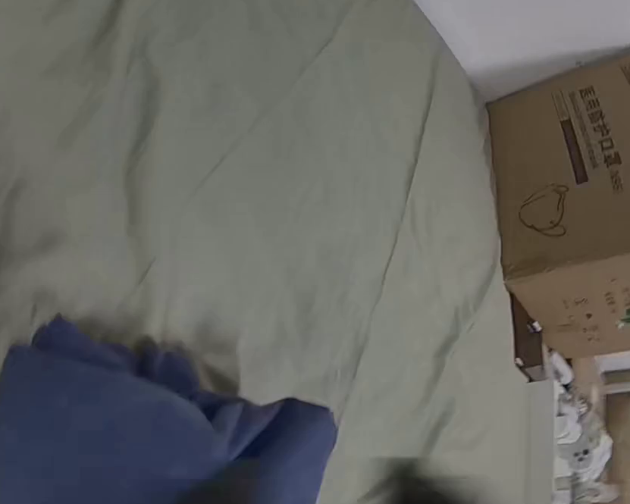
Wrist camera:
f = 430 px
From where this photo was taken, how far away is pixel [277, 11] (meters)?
0.465 m.
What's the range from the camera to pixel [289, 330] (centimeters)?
35.0 cm.
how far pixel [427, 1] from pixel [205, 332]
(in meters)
1.003 m.
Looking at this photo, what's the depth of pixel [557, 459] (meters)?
0.761 m.
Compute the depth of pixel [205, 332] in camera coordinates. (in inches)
11.4 in.
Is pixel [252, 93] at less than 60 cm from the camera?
Yes.
